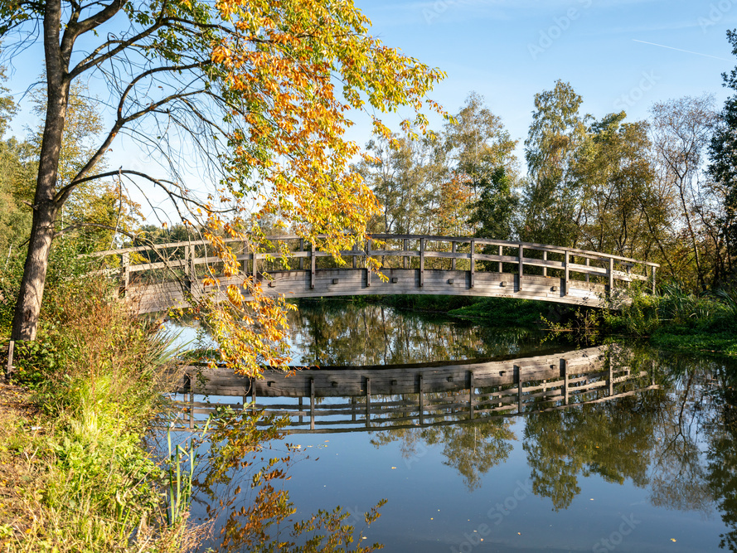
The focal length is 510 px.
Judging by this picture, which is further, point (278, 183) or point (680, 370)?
point (680, 370)

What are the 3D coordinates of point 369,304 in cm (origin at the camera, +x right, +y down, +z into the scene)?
(7, 174, 3169)

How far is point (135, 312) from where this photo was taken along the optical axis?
724 centimetres

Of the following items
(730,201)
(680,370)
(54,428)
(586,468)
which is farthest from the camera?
(730,201)

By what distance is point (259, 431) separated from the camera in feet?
21.0

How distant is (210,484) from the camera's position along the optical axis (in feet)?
15.4

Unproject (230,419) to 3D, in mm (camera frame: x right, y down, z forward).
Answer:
(-1813, 1882, 6836)

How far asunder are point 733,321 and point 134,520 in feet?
45.3

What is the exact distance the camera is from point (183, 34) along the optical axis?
7187 millimetres

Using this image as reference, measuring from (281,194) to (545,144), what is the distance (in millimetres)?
17939

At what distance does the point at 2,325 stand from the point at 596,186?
19.0m

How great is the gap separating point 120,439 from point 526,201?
1921cm

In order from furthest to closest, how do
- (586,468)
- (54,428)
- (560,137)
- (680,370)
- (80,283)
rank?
(560,137), (680,370), (80,283), (586,468), (54,428)

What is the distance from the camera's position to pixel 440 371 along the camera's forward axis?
10513 mm

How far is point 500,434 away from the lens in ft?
20.8

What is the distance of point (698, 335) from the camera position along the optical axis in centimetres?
1249

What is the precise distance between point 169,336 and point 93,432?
3422 mm

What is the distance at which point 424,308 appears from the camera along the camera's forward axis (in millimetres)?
27356

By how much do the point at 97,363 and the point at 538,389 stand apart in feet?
22.2

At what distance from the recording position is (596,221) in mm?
20217

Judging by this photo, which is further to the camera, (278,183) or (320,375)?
(320,375)

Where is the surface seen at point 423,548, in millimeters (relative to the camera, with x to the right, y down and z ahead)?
(402, 1988, 3739)

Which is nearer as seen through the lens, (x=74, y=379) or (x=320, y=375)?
(x=74, y=379)
